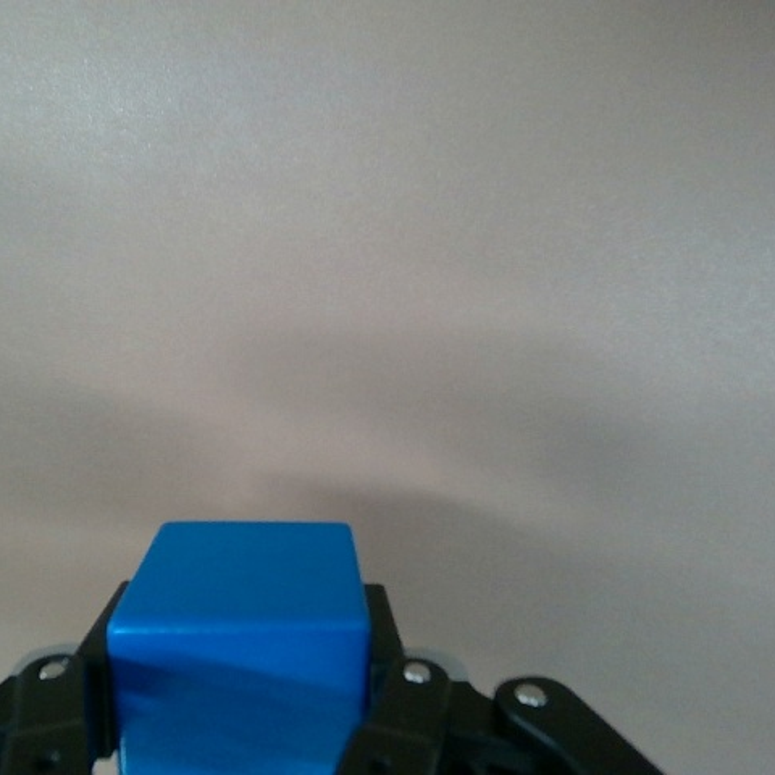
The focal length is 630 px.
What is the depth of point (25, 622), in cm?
28.3
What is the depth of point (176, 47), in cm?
22.4
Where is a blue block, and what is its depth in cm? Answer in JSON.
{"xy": [238, 630], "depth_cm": 12.1}
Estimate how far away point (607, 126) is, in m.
0.220
